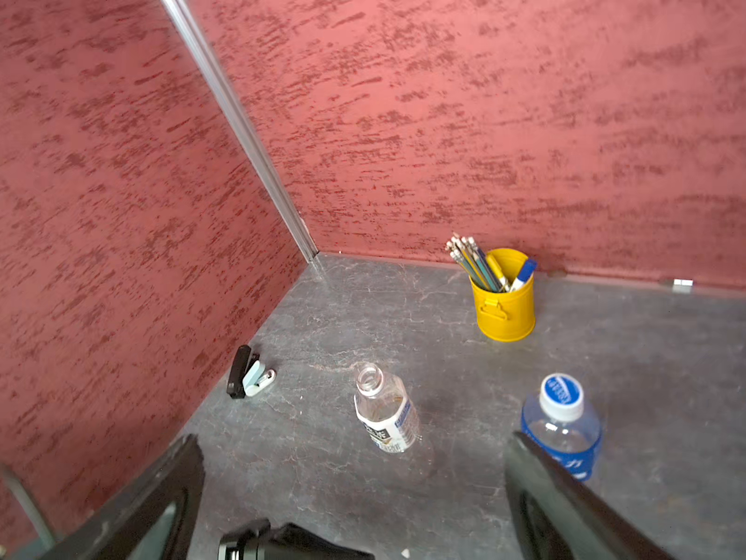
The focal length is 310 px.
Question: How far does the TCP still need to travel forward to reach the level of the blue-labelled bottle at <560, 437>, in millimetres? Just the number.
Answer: 125

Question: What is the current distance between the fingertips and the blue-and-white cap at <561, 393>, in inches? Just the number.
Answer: 9.7

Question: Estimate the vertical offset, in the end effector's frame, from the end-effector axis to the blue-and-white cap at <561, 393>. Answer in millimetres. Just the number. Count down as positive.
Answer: 112

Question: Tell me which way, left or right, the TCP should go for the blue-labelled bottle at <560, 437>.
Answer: right

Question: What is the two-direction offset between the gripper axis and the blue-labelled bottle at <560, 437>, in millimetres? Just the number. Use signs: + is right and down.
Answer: [184, 154]

